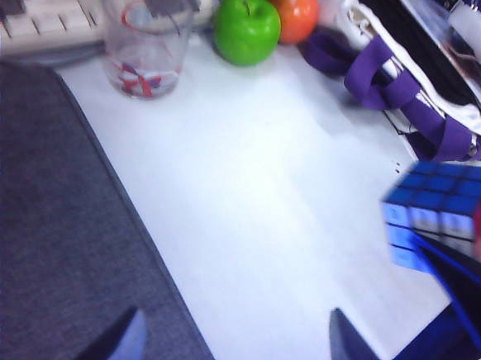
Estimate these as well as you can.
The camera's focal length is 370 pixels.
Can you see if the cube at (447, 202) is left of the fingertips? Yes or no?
no

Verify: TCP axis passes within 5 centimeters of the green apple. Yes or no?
yes

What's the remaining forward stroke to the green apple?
38.1 centimeters

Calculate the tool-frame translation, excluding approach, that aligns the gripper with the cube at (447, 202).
right by 12.0 centimeters, down by 5.9 centimeters

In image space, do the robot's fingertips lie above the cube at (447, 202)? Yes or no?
no

